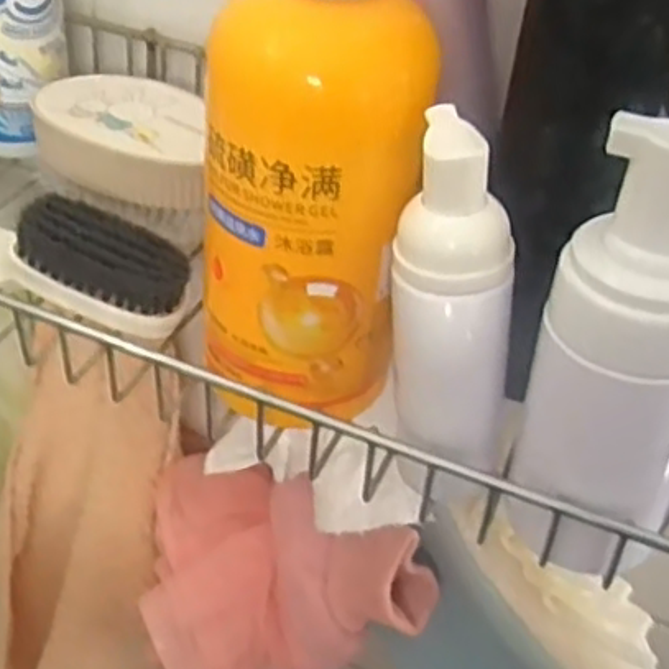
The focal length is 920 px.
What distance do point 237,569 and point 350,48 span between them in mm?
306

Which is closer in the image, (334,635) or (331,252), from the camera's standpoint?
(331,252)

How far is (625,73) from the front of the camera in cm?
24.8

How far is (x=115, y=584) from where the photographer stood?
20.72 inches

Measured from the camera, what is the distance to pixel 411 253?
25.5 centimetres

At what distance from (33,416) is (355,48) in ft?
1.088

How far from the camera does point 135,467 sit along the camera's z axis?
1.651ft

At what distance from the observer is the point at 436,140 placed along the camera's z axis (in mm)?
241

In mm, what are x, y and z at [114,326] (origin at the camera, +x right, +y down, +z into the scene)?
(-83, -3, 344)

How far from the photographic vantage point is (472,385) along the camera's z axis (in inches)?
10.79

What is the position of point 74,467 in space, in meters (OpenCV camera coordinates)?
(-0.142, 0.073, 0.506)

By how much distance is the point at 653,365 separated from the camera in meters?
0.236

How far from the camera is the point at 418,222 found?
253 mm

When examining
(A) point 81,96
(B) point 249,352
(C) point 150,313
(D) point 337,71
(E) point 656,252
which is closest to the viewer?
(E) point 656,252

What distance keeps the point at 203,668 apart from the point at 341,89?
0.327 metres

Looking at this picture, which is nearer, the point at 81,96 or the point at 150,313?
the point at 150,313

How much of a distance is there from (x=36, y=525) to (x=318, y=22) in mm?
389

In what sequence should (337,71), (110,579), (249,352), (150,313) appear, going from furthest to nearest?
1. (110,579)
2. (150,313)
3. (249,352)
4. (337,71)

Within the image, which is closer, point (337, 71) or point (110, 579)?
point (337, 71)

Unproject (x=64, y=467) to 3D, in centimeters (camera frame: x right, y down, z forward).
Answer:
(-14.9, 7.3, 51.0)

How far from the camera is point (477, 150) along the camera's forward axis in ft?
0.788

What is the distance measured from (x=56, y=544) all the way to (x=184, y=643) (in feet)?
0.432
